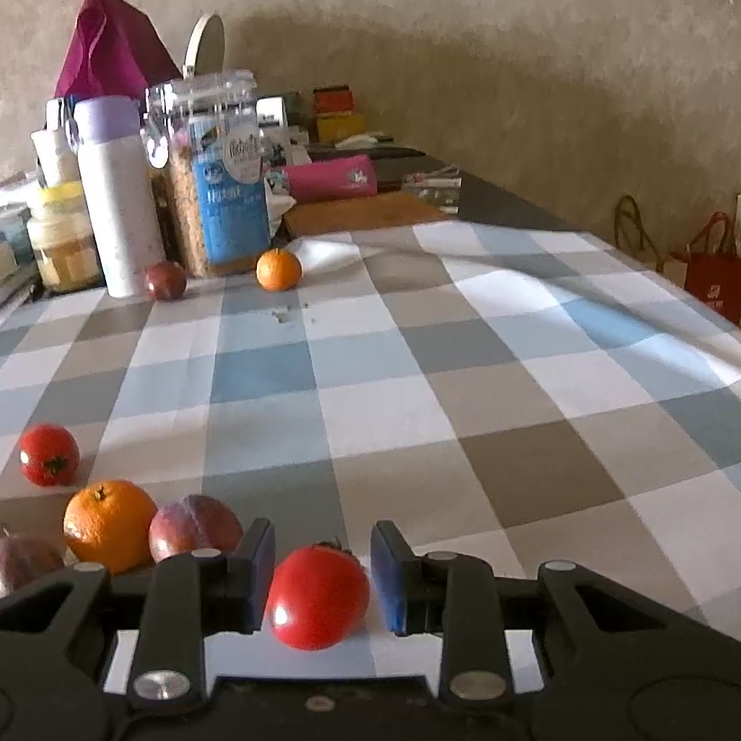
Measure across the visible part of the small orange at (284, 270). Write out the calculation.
Real size ≈ 3.8 cm
Opposite edges: (256, 270), (301, 270)
Size in the image = 301 - 256 = 45 px
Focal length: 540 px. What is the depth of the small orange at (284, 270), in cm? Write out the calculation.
Depth = focal length * real size / size in the image = 540 * 3.8 / 45 = 45.6 cm
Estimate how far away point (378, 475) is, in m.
0.249
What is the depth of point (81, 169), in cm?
42.9
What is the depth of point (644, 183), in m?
1.583
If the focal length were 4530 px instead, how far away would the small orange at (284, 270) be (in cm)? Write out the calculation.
Depth = focal length * real size / size in the image = 4530 * 3.8 / 45 = 382.5 cm
